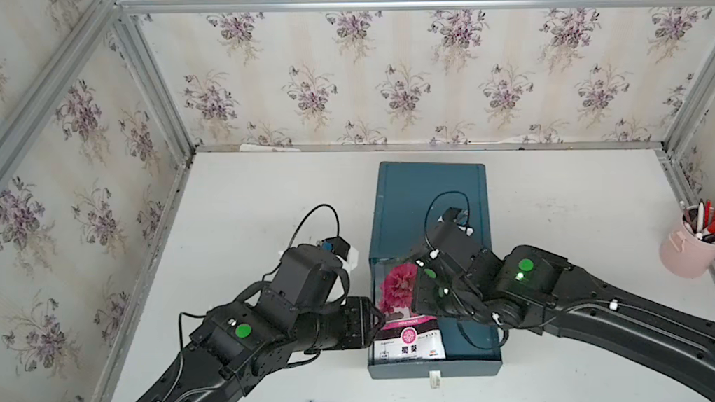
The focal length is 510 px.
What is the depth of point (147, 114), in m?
1.107
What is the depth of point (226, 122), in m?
1.204
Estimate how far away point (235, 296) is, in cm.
56.5
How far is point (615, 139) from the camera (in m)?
1.276
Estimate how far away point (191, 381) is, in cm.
47.1
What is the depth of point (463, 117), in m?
1.209
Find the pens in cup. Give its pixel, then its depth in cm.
(709, 225), 96.9 cm
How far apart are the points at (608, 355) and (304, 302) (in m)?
0.323
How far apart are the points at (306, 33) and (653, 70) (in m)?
0.747
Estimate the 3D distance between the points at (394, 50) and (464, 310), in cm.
67.1
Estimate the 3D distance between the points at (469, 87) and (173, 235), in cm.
71.3
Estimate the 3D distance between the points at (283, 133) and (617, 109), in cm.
79.0
